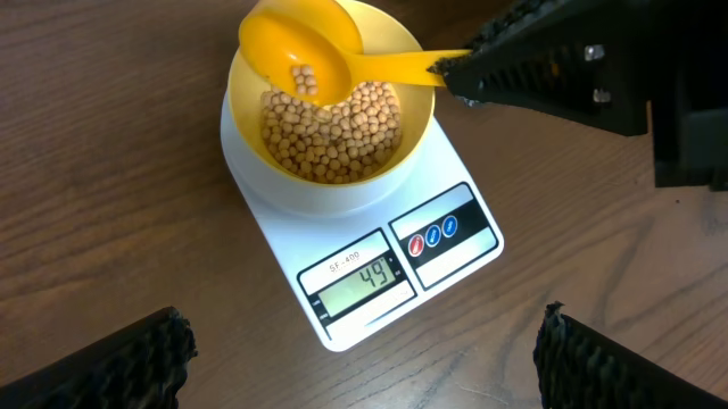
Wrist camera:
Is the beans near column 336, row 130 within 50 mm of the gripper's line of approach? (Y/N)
Y.
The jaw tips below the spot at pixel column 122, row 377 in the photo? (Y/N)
N.
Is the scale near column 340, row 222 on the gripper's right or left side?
The answer is left.
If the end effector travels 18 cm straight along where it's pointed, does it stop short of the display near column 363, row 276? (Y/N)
N.
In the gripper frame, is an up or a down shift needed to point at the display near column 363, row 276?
Move the gripper down.
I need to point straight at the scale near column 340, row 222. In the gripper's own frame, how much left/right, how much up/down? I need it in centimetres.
Shift 1.7 cm left and 5.0 cm down.
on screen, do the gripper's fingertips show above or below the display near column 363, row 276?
The gripper's fingertips appear below the display near column 363, row 276 in the picture.
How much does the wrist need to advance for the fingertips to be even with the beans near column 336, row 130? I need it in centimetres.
Roughly 16.4 cm ahead of the tips.
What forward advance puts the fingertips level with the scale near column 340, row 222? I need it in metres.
Close to 0.153 m.
